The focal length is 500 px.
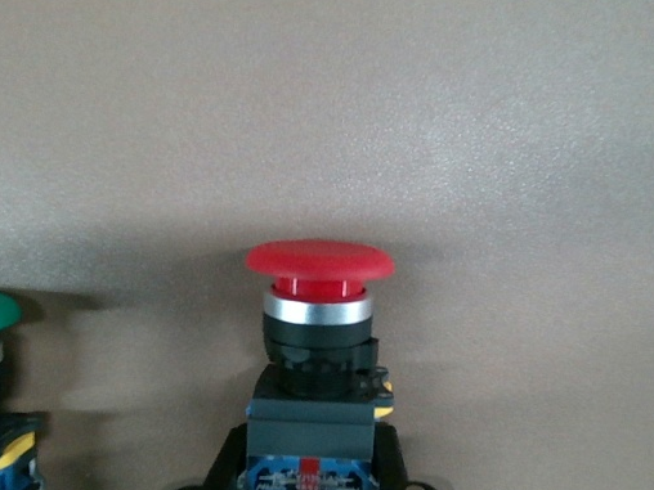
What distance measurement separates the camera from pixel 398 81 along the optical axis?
14.9 centimetres

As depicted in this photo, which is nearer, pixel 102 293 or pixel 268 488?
pixel 268 488

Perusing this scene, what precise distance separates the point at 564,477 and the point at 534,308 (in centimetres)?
5.8

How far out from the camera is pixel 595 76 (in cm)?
14.7

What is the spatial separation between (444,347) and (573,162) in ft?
0.226

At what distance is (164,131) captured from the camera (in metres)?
0.151

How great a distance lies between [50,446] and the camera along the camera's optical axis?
0.521 ft

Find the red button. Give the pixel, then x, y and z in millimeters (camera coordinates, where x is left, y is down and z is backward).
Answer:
(317,309), at (2, 16, -126)

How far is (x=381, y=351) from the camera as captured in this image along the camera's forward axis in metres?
0.154

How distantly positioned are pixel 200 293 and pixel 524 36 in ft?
0.407

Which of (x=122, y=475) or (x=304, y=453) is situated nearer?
(x=304, y=453)

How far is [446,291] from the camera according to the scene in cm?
15.2

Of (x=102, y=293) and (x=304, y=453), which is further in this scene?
(x=102, y=293)

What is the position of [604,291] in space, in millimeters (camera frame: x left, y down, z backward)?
(-87, 14, -151)

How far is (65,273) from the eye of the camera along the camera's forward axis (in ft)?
0.508

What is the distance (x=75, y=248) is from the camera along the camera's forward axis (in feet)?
0.506

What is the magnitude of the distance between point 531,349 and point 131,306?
0.125 m

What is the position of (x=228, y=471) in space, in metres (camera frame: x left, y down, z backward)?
(0.026, 0.060, -0.129)
